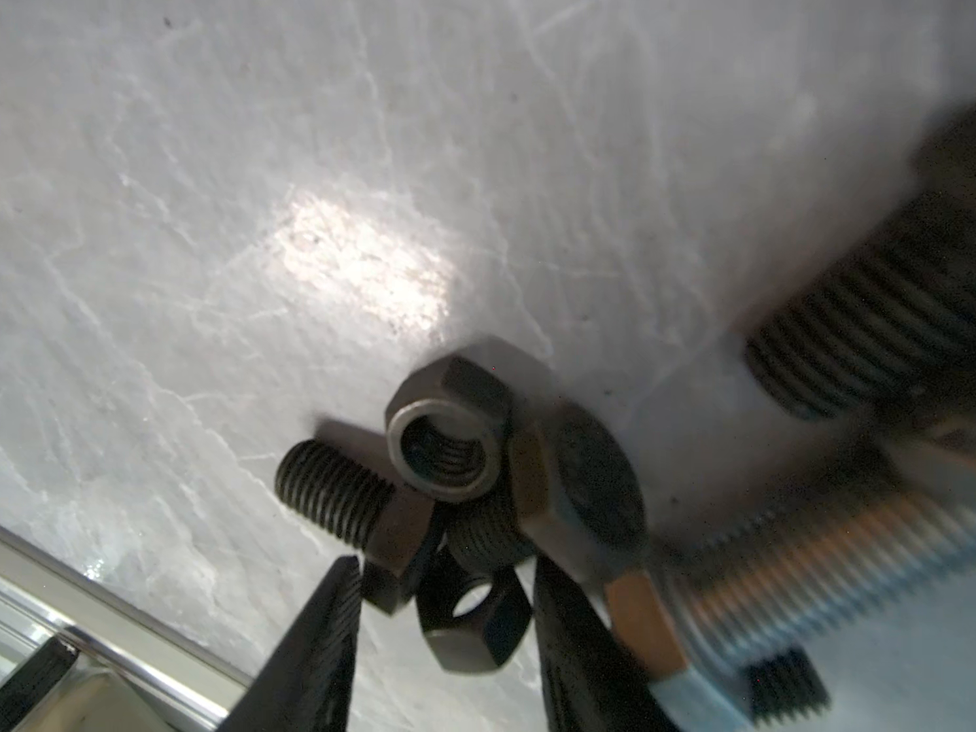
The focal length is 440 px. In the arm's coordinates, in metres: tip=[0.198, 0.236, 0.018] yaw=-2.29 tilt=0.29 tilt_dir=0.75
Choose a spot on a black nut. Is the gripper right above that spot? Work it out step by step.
Black nut: at (472, 627)
Where the gripper would land: (442, 580)
Error right in the image ≈ 0.009 m
Error up in the image ≈ 0.008 m (measured parallel to the ground, though from here the point appears below the landing spot)
Image right, in the arm's axes = (cos(yaw), sin(yaw)) = (cos(-2.29), sin(-2.29)) = (-0.659, -0.752)
Image up, in the arm's axes = (-sin(yaw), cos(yaw)) = (0.752, -0.659)
Move = error right × image right + error up × image up = 0.009 × (-0.659, -0.752) + 0.008 × (0.752, -0.659) = (0.000, -0.012) m
Goal = tip + move = (0.198, 0.236) + (0.000, -0.012) = (0.198, 0.224) m
Length of the move = √(0.000² + (-0.012)²) = 0.012 m
Lined up (within 0.02 m)? 0.012 < 0.02, so yes
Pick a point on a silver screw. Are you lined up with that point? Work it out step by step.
Silver screw: at (819, 572)
Where the gripper would land: (442, 580)
Error right in the image ≈ 0.057 m
Error up in the image ≈ 0.030 m
Image right, in the arm's axes = (cos(yaw), sin(yaw)) = (cos(-2.29), sin(-2.29)) = (-0.659, -0.752)
Image up, in the arm's axes = (-sin(yaw), cos(yaw)) = (0.752, -0.659)
Move = error right × image right + error up × image up = 0.057 × (-0.659, -0.752) + 0.030 × (0.752, -0.659) = (-0.015, -0.063) m
Goal = tip + move = (0.198, 0.236) + (-0.015, -0.063) = (0.183, 0.173) m
Length of the move = √((-0.015)² + (-0.063)²) = 0.065 m
Lined up (within 0.02 m)? 0.065 ≥ 0.02, so no
